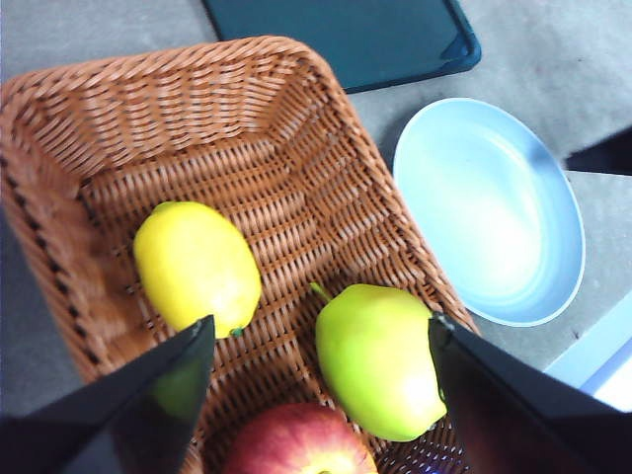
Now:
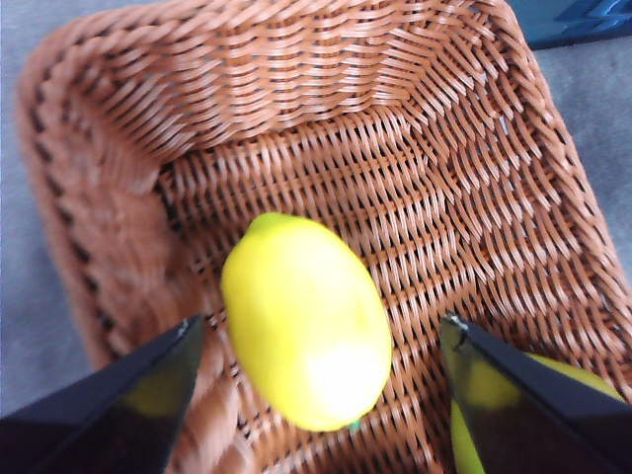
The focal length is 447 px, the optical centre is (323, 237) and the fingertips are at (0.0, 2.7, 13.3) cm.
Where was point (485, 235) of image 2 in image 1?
[332, 215]
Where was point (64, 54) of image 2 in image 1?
[11, 99]
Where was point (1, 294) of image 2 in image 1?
out of view
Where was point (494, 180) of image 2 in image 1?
[331, 176]
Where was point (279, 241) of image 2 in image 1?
[173, 215]
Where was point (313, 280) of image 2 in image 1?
[199, 237]
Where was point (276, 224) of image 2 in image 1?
[170, 206]
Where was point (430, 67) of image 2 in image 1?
[279, 103]
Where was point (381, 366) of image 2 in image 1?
[254, 296]
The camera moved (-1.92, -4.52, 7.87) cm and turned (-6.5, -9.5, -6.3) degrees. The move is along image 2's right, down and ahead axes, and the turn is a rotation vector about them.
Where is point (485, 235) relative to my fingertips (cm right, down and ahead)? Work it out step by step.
In image 1: (332, 215)
Lens distortion: small
With the camera's turn undone = (332, 215) rotated by (6.5, 9.5, 6.3) degrees = (413, 168)
Shift in x = 413 − 485 = -72 px
Pixels from centre = 413 − 323 = 90 px
Depth = (focal length × move right − pixels from centre × move ahead) ÷ shift = (447 × (-1.92) − 90 × 7.87) ÷ (-72) = (-858.24 − 708.3) ÷ (-72) = -1566.54 ÷ (-72) = 21.8 cm
Right of the camera = (x − centre x) × depth ÷ focal length = (485 − 323) × 21.8 ÷ 447 = 7.9 cm
Down from the camera = (y − centre y) × depth ÷ focal length = (235 − 237) × 21.8 ÷ 447 = -0.1 cm
From the fingertips = (right, down, depth) − fingertips = (7.9, -0.1, 21.8) − (0.0, 2.7, 13.3) = (7.9, -2.8, 8.5) cm
Between the fingers? no
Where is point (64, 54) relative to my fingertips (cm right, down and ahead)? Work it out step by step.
In image 1: (11, 99)
Lens distortion: small
With the camera's turn undone = (11, 99) rotated by (6.5, 9.5, 6.3) degrees = (118, 29)
Shift in x = 118 − 64 = 54 px
Pixels from centre = 118 − 323 = -205 px
Depth = (focal length × move right − pixels from centre × move ahead) ÷ shift = (447 × (-1.92) − (-205) × 7.87) ÷ 54 = (-858.24 − (-1613.35)) ÷ 54 = 755.11 ÷ 54 = 14.0 cm
Right of the camera = (x − centre x) × depth ÷ focal length = (64 − 323) × 14.0 ÷ 447 = -8.1 cm
Down from the camera = (y − centre y) × depth ÷ focal length = (54 − 237) × 14.0 ÷ 447 = -5.7 cm
From the fingertips = (right, down, depth) − fingertips = (-8.1, -5.7, 14.0) − (0.0, 2.7, 13.3) = (-8.1, -8.4, 0.7) cm
Between the fingers? no
